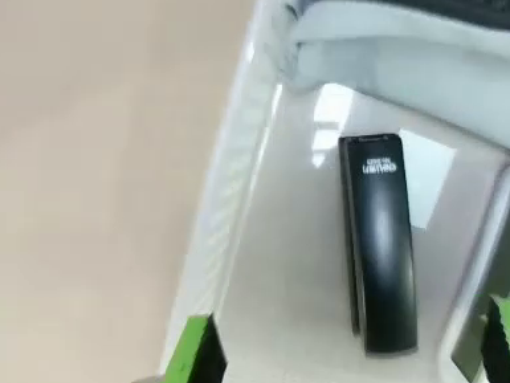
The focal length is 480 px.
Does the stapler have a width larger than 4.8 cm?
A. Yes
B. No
B
